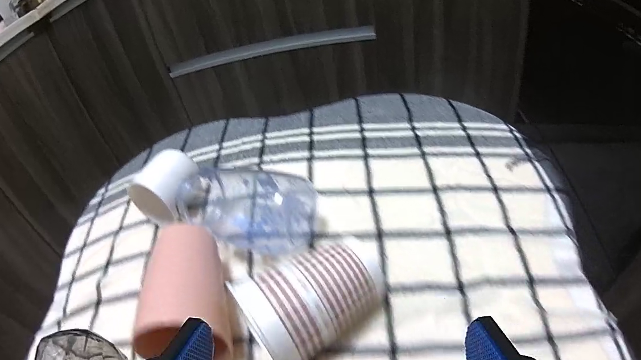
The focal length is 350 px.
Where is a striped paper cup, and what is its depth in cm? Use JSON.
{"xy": [300, 303], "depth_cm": 20.7}
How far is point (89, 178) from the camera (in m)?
0.966
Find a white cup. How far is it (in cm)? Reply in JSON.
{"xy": [155, 185], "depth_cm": 30.7}
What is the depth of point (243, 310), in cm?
19.5
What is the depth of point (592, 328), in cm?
21.1
